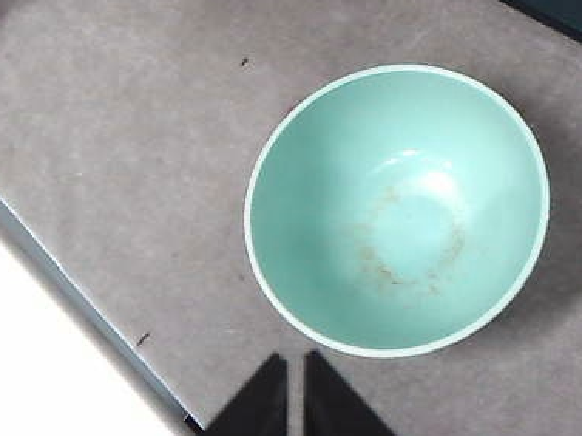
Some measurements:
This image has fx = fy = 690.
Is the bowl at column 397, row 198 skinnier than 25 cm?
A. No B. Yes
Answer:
B.
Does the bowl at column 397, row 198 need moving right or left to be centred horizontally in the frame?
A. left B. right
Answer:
A.
